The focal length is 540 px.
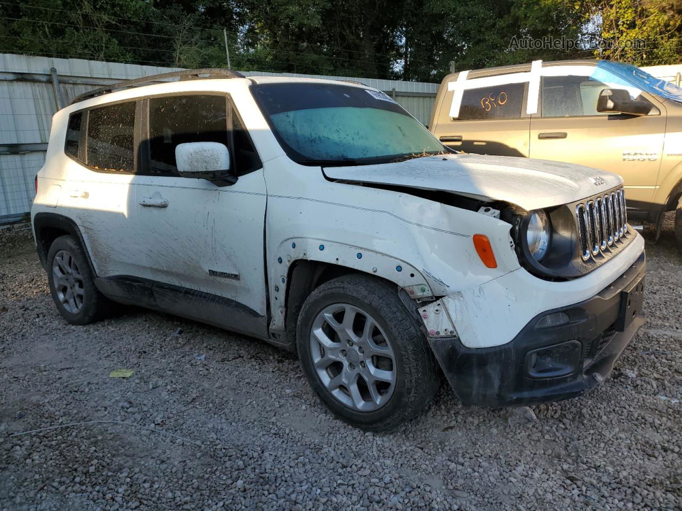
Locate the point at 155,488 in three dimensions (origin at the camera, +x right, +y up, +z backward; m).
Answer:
(-0.85, -1.07, -2.45)

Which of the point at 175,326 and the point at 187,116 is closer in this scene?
the point at 187,116

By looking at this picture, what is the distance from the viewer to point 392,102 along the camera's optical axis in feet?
13.6

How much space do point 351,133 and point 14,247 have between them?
6.65m

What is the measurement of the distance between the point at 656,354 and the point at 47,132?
29.0 ft

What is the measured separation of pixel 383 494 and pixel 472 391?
1.98ft

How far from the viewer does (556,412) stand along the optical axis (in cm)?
293

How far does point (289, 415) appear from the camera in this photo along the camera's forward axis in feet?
9.96

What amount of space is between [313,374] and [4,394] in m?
2.08

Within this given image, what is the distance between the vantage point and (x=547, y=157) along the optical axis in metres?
5.85

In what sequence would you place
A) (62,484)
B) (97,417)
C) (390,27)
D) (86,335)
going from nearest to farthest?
(62,484) < (97,417) < (86,335) < (390,27)

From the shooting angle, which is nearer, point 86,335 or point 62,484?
point 62,484

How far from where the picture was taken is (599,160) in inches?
221

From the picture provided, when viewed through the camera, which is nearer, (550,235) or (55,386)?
(550,235)

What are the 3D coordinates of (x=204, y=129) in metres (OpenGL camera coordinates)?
(-0.88, 0.81, -3.45)

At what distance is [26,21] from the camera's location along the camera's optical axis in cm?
1431

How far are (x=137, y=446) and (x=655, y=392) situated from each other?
2892mm

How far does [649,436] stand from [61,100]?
910 cm

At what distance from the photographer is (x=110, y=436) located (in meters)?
2.89

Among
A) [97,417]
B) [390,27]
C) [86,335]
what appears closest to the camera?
[97,417]

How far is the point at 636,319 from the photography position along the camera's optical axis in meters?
3.04

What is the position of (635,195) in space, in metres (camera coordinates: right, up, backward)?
(3.04, 0.62, -5.52)

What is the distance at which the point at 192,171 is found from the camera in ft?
9.94
